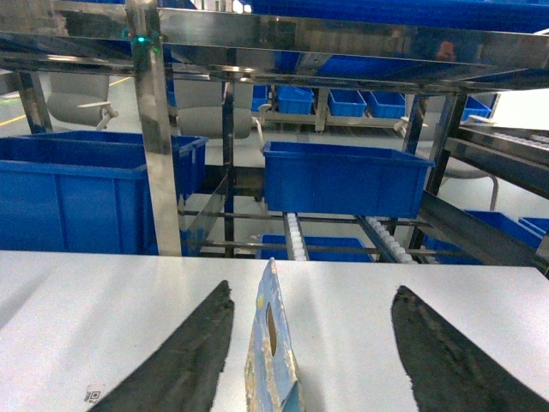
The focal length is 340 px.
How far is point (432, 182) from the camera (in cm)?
117.6
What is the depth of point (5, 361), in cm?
37.6
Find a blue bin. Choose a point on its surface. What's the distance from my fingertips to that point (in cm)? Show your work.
Where the fingertips would meet: at (314, 292), depth ≈ 10.1 cm
Blue bin: at (311, 178), depth ≈ 94.0 cm
Ahead = object depth − fingertip depth = 94.0 − 10.1 = 83.9 cm
Right of the fingertips ≈ 6.8 cm
Down from the fingertips ≈ -12.3 cm
Distance = √(ahead² + right² + down²) = √(83.9² + 6.8² + (-12.3)²) = 85.1 cm
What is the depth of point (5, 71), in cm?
104.7
